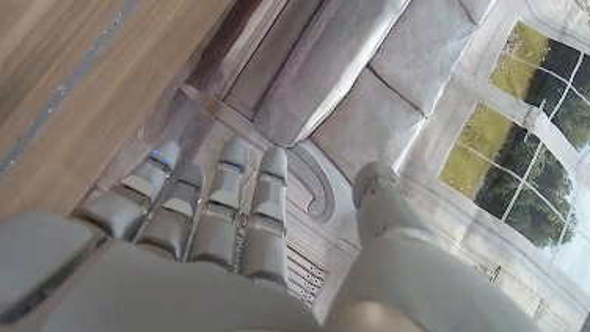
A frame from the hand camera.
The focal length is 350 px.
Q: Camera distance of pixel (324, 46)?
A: Roughly 22.5 in
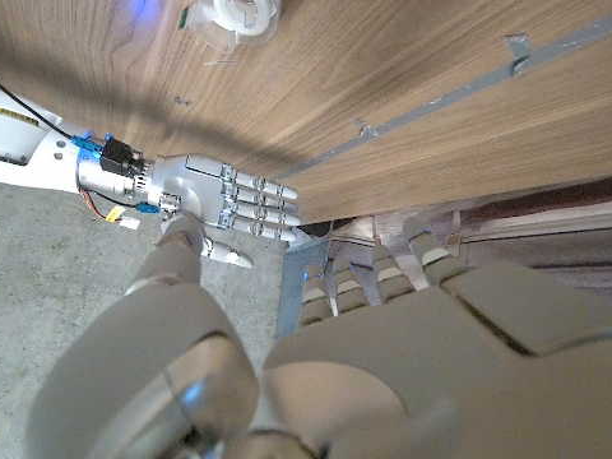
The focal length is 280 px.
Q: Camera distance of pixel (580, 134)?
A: Roughly 12.4 in
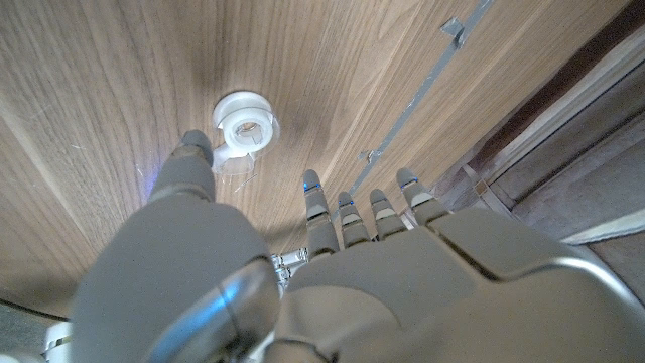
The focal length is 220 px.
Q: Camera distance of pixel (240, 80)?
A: Roughly 7.2 in
